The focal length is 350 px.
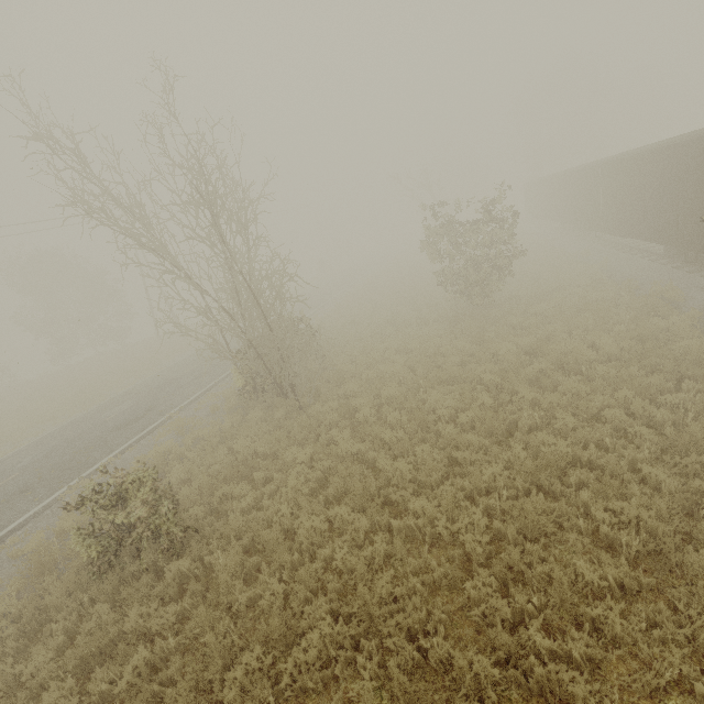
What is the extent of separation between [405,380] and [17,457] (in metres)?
16.6

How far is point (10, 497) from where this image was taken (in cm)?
1145

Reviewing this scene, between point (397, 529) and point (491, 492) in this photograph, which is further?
point (491, 492)

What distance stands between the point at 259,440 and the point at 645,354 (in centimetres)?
1140

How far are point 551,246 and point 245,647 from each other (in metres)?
29.5

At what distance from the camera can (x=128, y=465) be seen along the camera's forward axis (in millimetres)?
11977

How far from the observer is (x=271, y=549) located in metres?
7.05

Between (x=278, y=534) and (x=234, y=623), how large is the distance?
5.28 ft

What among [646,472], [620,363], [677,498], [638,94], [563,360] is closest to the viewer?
[677,498]

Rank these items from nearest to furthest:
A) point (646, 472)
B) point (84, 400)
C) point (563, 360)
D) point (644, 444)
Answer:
point (646, 472), point (644, 444), point (563, 360), point (84, 400)

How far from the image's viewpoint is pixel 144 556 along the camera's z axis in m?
7.26

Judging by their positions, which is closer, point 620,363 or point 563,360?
point 620,363

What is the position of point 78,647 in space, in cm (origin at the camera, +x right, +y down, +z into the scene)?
(-446, 481, 574)

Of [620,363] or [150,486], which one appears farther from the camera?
[620,363]

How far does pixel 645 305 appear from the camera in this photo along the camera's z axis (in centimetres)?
1258

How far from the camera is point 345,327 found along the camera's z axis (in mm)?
20531

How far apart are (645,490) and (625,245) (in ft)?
63.9

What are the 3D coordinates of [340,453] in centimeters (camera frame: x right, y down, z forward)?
(-30, 262, 905)

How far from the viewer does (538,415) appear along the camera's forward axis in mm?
8750

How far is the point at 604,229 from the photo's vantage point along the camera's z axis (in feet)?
65.5
